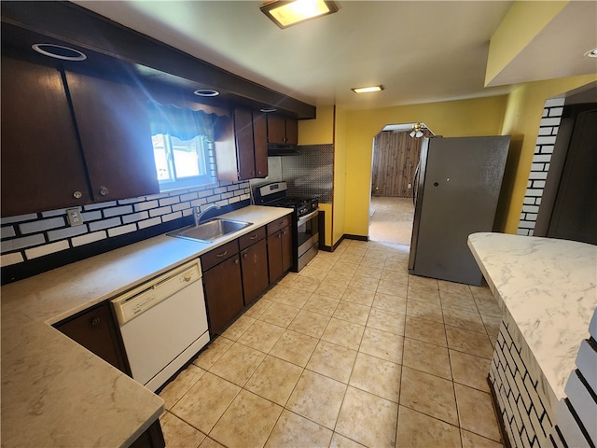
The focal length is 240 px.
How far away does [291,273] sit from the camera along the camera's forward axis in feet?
10.5

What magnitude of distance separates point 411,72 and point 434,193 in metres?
1.34

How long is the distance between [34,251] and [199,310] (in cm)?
101

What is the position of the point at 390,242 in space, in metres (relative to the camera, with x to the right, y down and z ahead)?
(1.64, 0.32, 4.24)

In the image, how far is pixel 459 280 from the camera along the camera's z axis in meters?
2.88

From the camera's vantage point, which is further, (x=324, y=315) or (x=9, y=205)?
(x=324, y=315)

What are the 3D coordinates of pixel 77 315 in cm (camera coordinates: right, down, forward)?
(-105, 44, 113)

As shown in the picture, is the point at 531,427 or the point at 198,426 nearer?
the point at 531,427

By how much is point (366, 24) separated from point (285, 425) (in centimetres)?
231

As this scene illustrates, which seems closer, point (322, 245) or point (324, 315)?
point (324, 315)

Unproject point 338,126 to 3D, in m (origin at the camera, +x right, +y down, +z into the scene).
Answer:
(0.58, -1.43, 3.49)

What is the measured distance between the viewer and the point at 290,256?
3107 mm

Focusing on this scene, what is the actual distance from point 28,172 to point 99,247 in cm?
66

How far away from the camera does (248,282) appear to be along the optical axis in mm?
2359

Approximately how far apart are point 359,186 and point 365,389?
3.06 m

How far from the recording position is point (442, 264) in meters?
2.91

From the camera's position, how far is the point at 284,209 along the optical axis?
293cm

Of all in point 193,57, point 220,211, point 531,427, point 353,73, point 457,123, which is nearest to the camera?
point 531,427

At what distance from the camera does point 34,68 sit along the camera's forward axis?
1101 millimetres

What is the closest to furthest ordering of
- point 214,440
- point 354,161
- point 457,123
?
point 214,440 < point 457,123 < point 354,161

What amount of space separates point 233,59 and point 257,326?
2.19 metres

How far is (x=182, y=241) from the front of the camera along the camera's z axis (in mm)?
1925

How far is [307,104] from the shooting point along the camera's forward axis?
10.4ft
